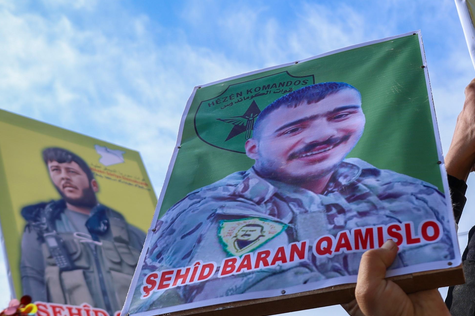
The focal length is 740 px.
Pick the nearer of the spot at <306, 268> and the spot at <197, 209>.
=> It looks like the spot at <306, 268> is nearer.
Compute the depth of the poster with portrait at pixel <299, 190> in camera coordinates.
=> About 93.5 centimeters.
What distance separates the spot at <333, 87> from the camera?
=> The camera is 106.7 centimeters from the spot at <333, 87>.
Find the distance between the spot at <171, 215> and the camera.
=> Depth: 100.2 centimeters.
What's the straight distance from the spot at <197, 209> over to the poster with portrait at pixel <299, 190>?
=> Just about 14.6 centimeters.
